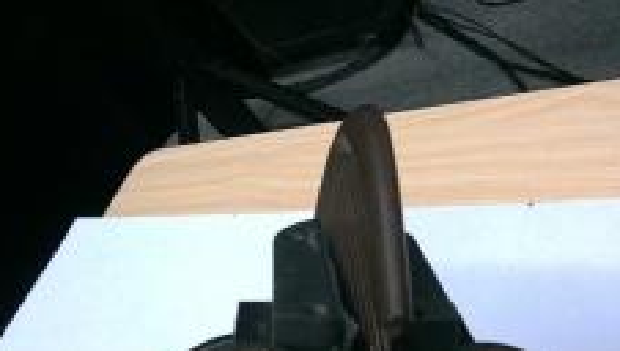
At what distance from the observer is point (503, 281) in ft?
0.874

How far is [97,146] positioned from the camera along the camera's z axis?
56.63 inches

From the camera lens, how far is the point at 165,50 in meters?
1.393

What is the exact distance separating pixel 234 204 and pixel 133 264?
88 millimetres

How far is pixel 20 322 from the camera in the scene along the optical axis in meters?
0.463

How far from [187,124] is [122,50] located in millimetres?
259

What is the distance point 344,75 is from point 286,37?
0.187 m

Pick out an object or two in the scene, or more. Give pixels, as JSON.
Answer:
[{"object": "comb", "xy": [366, 237]}]

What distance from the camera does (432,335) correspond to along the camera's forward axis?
8.2 centimetres

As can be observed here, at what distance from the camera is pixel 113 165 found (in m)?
1.476

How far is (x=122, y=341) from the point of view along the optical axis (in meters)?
0.381

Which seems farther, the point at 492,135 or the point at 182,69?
the point at 182,69

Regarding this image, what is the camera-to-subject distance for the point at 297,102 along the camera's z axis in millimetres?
1447

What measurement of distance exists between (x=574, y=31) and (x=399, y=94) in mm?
397

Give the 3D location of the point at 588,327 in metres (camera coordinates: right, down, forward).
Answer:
(0.109, 0.060, 0.233)

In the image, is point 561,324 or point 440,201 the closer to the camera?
point 561,324

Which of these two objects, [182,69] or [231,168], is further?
[182,69]

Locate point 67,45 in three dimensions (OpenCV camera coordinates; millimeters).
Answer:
(-563, -300, 1391)
